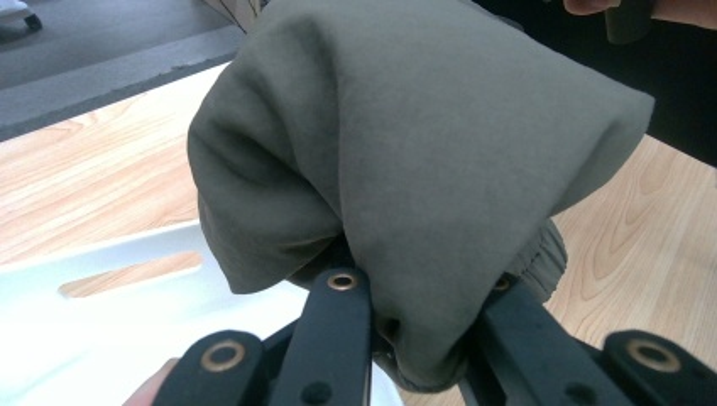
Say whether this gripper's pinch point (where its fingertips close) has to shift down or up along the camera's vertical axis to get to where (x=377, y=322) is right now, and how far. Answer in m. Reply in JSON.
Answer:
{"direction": "down", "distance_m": 0.017}

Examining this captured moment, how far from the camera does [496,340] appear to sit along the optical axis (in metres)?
0.061

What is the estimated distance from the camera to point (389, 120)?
0.072 meters

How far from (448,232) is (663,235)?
40.8cm

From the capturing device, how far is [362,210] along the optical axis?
0.075 meters

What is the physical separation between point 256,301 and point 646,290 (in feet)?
1.083

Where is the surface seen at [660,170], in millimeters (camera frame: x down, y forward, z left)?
(-38, 425, -352)

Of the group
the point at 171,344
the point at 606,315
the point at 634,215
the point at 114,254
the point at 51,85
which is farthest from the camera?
the point at 51,85

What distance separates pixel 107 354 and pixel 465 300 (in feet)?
0.855

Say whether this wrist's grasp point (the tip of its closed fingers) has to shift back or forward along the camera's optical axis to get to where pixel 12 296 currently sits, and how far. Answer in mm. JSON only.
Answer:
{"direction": "forward", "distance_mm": 64}

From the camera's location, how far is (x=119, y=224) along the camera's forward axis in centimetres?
29.8

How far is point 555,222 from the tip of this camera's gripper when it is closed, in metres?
0.301

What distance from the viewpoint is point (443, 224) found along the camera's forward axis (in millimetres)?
69

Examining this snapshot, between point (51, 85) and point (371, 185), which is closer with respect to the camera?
point (371, 185)

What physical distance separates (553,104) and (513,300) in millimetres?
38

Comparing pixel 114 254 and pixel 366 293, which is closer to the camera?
pixel 366 293

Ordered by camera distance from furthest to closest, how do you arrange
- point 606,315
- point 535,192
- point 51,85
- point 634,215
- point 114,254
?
point 51,85 → point 634,215 → point 606,315 → point 114,254 → point 535,192

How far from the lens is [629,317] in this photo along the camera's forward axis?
29.9cm

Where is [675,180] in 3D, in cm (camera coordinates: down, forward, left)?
(-2.6, 41.6, -36.2)

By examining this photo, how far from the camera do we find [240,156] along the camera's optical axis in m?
0.091

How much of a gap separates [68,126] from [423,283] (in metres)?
0.428

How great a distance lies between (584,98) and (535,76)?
1.0cm

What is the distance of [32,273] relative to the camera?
173 mm

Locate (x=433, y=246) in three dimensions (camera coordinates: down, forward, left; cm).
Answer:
(0.8, 7.0, -1.4)

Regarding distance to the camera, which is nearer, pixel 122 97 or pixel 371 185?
pixel 371 185

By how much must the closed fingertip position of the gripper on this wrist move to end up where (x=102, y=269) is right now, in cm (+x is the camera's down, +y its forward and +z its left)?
(2.7, 7.5, 14.3)

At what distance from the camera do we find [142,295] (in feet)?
0.717
